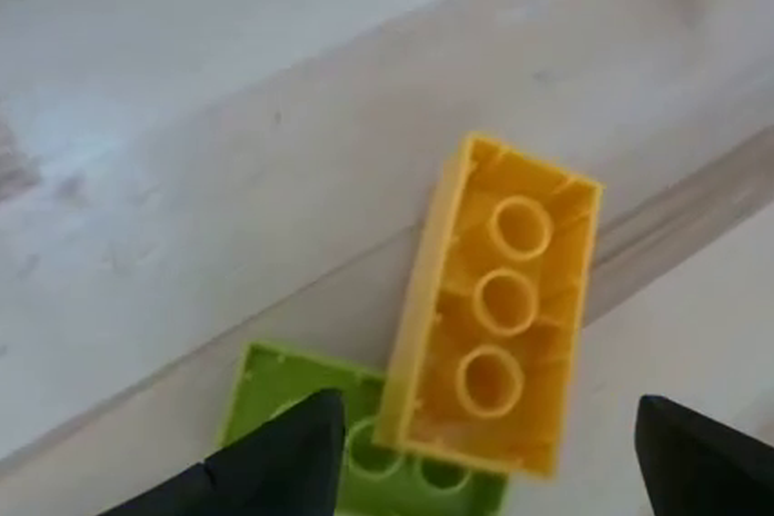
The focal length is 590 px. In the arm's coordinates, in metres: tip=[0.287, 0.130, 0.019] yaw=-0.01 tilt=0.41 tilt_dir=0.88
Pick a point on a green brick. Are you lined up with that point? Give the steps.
Green brick: pixel (413, 493)
Going straight down, the gripper lands at: (486, 410)
Offset right in the picture ~ -0.009 m
Offset up in the picture ~ -0.022 m
Picture right, in the arm's axes = (cos(yaw), sin(yaw)) = (cos(-0.01), sin(-0.01)) = (1.000, -0.010)
Picture up, in the arm's axes = (-sin(yaw), cos(yaw)) = (0.010, 1.000)
Move = offset right * picture right + offset up * picture up = -0.009 * (1.000, -0.010) + (-0.022) * (0.010, 1.000) = (-0.009, -0.022) m
New position = tip + move = (0.287, 0.130) + (-0.009, -0.022) = (0.278, 0.108) m
Length of the move = sqrt((-0.009)**2 + (-0.022)**2) = 0.024 m
Lined up (within 0.02 m)? 0.024 >= 0.02, so no
